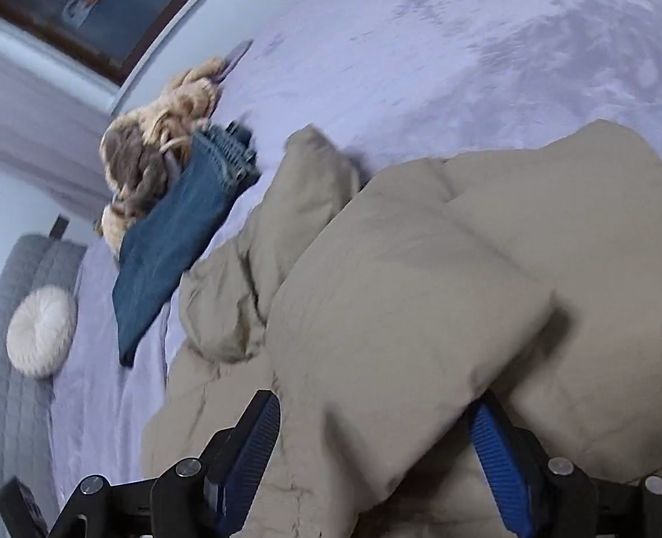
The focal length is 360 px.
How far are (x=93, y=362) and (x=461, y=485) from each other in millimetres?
917

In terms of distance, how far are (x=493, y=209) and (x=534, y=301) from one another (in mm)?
73

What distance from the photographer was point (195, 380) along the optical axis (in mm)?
324

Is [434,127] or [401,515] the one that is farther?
[434,127]

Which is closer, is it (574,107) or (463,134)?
(574,107)

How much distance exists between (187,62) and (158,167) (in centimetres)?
115.3

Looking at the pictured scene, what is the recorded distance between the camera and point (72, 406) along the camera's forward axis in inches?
34.29

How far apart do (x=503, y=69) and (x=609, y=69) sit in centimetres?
9.4

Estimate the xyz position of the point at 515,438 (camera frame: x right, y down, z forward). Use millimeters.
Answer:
(47, 43, 75)

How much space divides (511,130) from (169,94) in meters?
0.970

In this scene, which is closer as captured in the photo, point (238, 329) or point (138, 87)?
point (238, 329)

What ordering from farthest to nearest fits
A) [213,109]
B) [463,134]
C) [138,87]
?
[138,87]
[213,109]
[463,134]

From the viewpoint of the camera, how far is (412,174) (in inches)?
8.57

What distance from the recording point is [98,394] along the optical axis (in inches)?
25.35

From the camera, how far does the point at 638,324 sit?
9.0cm

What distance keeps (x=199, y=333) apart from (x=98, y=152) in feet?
6.180

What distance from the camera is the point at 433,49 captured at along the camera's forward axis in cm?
33.5

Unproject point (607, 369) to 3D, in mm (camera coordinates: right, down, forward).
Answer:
(97, 33, 94)

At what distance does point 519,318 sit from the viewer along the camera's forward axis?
9.6 cm

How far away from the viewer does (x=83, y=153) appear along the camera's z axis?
1.577 m

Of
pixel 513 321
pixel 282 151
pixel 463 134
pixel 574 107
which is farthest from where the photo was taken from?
pixel 282 151

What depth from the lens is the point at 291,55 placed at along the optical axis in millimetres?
660

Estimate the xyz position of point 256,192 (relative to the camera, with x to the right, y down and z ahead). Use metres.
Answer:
(-0.097, -0.099, 0.449)
